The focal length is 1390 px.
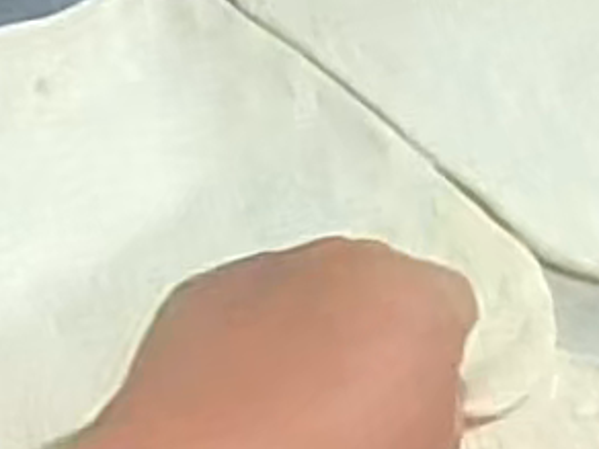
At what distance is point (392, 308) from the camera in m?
0.310

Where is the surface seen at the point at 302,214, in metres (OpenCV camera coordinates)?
(0.001, -0.003, 0.428)

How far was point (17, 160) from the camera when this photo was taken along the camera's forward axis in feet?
1.441

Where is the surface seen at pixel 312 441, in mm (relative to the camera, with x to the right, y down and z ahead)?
(3, 42, 275)

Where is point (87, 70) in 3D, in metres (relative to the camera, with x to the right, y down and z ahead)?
(-0.070, -0.051, 0.460)

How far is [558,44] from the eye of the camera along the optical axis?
47.6cm

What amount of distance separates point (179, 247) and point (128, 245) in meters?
0.015

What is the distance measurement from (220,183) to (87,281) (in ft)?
0.175

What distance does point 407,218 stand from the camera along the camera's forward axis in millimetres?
428

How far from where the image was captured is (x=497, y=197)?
436 mm

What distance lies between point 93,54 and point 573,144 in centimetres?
16.1

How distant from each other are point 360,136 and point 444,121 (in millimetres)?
29

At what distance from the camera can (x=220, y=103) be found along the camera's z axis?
0.454 meters

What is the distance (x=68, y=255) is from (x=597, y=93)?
183 mm

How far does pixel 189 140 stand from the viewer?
1.459 feet

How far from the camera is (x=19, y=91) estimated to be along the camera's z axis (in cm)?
45.4

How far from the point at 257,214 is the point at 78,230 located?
0.177ft

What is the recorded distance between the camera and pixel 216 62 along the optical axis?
1.521 ft
